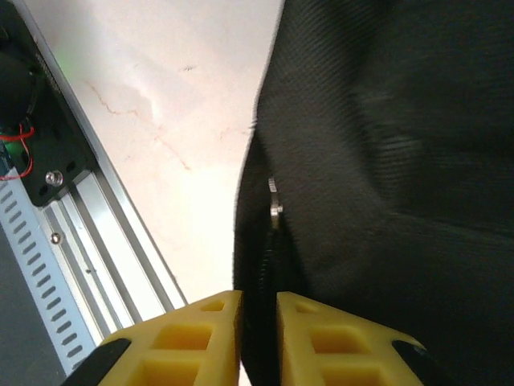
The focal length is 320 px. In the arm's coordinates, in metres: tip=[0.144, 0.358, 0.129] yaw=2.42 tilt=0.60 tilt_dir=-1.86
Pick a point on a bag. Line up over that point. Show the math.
Bag: at (382, 141)
Where the gripper would land: (259, 306)
Gap right in the image ≈ 0.033 m
Gap up in the image ≈ 0.043 m
Image right, in the arm's axes = (cos(yaw), sin(yaw)) = (cos(2.42), sin(2.42)) = (-0.751, 0.661)
Image up, in the arm's axes = (-sin(yaw), cos(yaw)) = (-0.661, -0.751)
Move = gap right · image right + gap up · image up = 0.033 · (-0.751, 0.661) + 0.043 · (-0.661, -0.751) = (-0.053, -0.010) m
Goal = tip + move = (0.144, 0.358) + (-0.053, -0.010) = (0.091, 0.348) m
Length of the move = √((-0.053)² + (-0.010)²) = 0.054 m
Lined up to begin with (within 0.02 m)? 0.054 ≥ 0.02, so no
